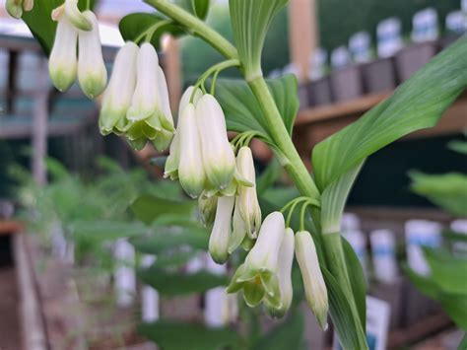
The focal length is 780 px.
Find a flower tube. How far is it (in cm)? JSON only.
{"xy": [312, 277], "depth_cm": 16.4}
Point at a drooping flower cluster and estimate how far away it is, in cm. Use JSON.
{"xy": [138, 99], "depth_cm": 16.6}
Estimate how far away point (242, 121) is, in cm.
18.5
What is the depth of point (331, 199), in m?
0.177
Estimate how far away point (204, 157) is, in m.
0.161
